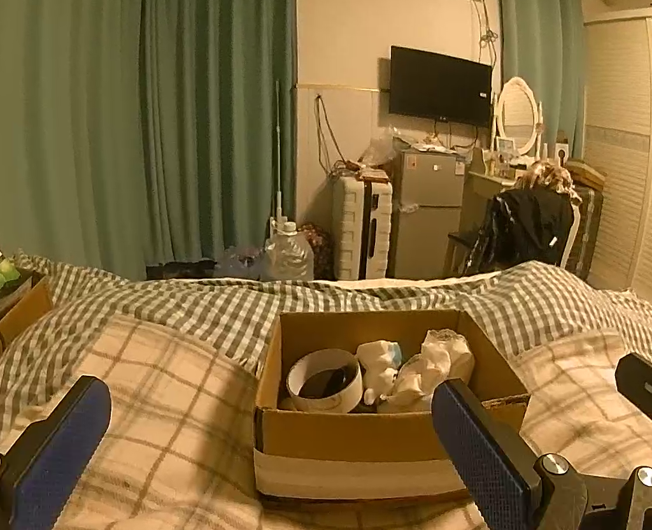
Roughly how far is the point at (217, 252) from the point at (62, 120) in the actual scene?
From the point at (217, 252) to the point at (62, 120) it is 1.44 m.
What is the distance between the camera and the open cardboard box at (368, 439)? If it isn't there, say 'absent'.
From the lens, the open cardboard box at (368, 439) is about 0.26 m away.
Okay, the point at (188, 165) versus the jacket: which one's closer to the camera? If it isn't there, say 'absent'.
Comparing the point at (188, 165) and the jacket, the smaller distance from the camera belongs to the jacket.
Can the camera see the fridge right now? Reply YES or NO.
YES
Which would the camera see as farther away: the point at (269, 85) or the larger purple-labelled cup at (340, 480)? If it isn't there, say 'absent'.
absent
